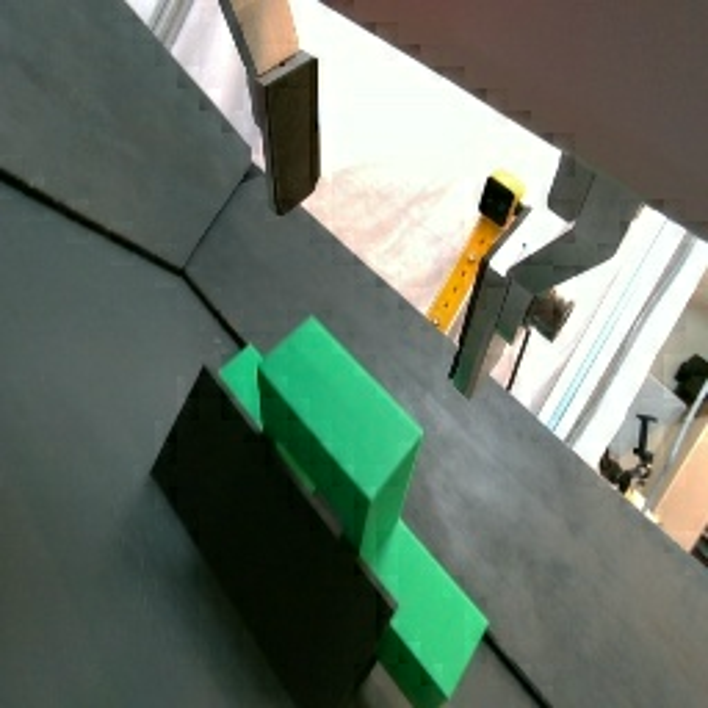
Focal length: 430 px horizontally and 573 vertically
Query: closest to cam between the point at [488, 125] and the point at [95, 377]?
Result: the point at [95, 377]
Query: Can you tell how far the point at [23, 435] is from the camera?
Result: 17.0 cm
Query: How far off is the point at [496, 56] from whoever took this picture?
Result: 6.4 cm
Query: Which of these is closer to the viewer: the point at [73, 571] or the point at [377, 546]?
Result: the point at [73, 571]
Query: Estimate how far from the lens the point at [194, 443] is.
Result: 20.2 cm
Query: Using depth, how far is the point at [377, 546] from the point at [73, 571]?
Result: 11.5 cm
